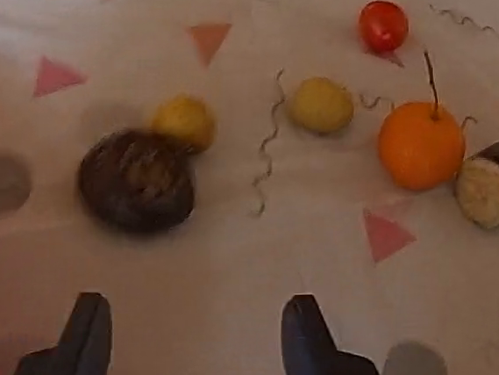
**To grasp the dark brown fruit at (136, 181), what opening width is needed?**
~4.4 centimetres

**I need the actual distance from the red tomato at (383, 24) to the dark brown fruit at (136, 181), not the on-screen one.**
~17.5 centimetres

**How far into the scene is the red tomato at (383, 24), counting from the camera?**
~28.2 centimetres

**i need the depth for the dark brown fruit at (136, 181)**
~19.7 centimetres

